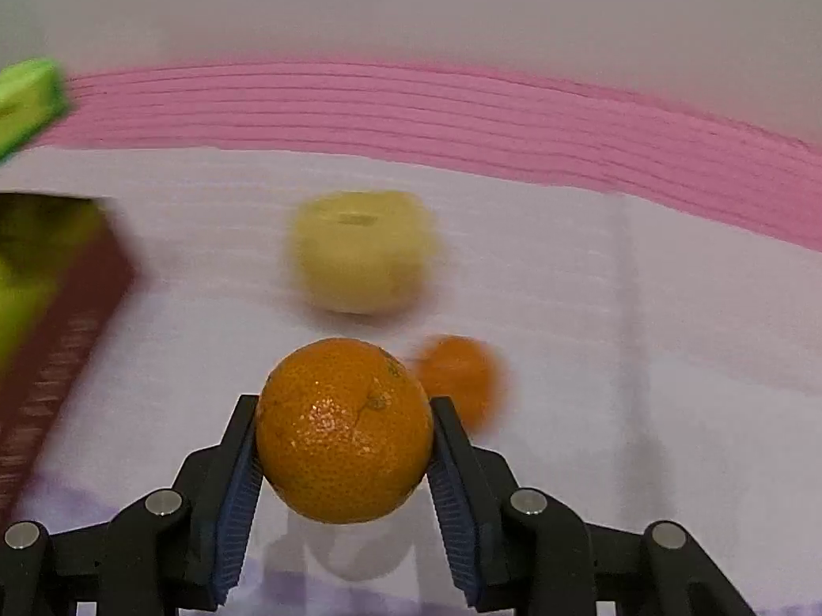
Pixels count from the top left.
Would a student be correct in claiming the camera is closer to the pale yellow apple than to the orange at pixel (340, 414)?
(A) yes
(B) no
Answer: (B)
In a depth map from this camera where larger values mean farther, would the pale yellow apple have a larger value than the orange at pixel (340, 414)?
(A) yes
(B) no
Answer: (A)
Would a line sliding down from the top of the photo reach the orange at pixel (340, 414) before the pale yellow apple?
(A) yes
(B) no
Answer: (B)
